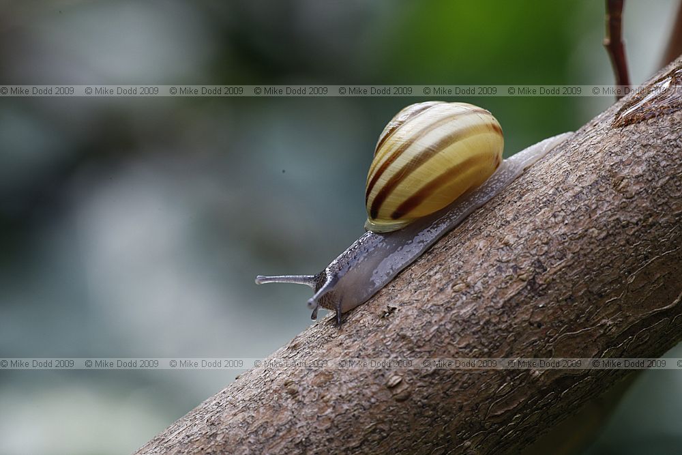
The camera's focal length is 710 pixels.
| the snail shell at (429, 161) observed depth | 8cm. |
| pixel (393, 185) range from camera | 8cm. |
| pixel (630, 149) depth from viewpoint | 7cm. |
| pixel (657, 247) camera depth | 7cm. |
| dist the snail shell at (429, 161) to pixel (630, 149) | 2cm. |
| lens-to-pixel (562, 331) distance | 7cm. |
